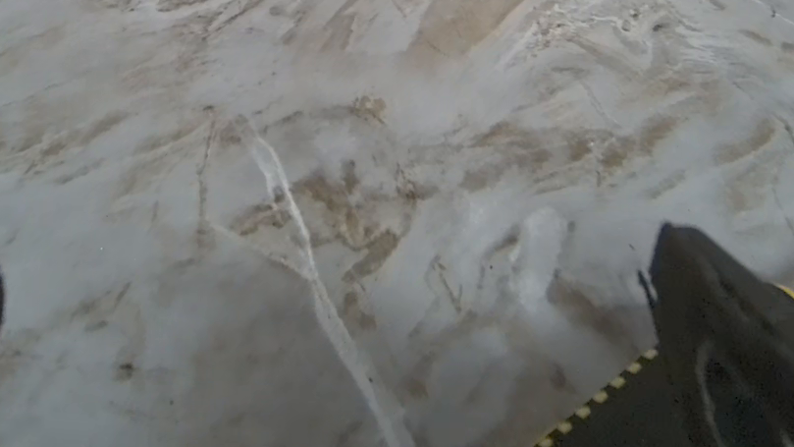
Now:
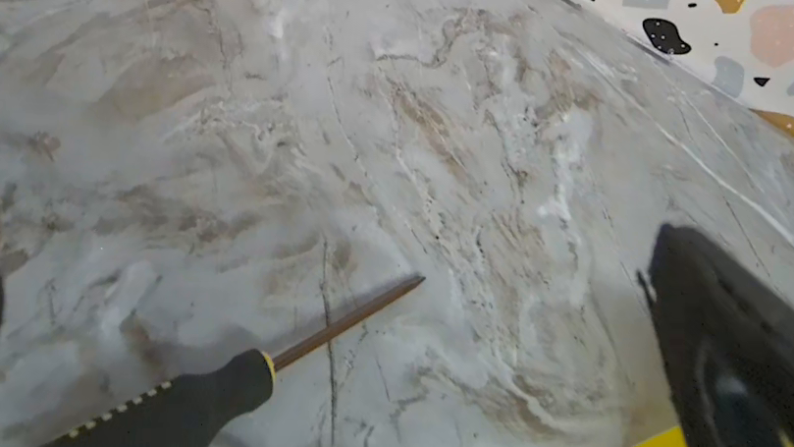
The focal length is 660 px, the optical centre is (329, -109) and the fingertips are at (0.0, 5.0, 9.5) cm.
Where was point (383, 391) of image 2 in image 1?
out of view
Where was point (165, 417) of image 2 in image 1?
[666, 396]
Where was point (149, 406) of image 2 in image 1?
[638, 386]
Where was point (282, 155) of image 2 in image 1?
[666, 39]
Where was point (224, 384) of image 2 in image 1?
[735, 341]
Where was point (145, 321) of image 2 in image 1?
[578, 283]
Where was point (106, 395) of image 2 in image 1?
[566, 389]
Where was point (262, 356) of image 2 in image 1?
[778, 289]
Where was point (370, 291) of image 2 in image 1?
out of view
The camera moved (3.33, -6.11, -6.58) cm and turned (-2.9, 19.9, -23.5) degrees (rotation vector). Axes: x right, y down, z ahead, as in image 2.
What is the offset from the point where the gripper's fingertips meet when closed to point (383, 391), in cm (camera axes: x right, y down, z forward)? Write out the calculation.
In image 1: out of view, so can't triangulate
Depth ≈ 28.8 cm
Right of the camera ≈ 2.4 cm
Down from the camera ≈ 20.4 cm
Offset = (right, down, depth) - fingertips = (2.4, 20.4, 28.8) - (0.0, 5.0, 9.5) = (2.4, 15.4, 19.3) cm
Is that point where the fingertips would close? no
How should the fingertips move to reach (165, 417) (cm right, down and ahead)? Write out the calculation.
In image 1: (666, 396)
Lens distortion: small, but non-square pixels can throw off triangulation
Depth ≈ 23.4 cm
Right of the camera ≈ -5.8 cm
Down from the camera ≈ 17.4 cm
Offset = (right, down, depth) - fingertips = (-5.8, 17.4, 23.4) - (0.0, 5.0, 9.5) = (-5.8, 12.4, 13.9) cm
Is that point where the fingertips would close? no
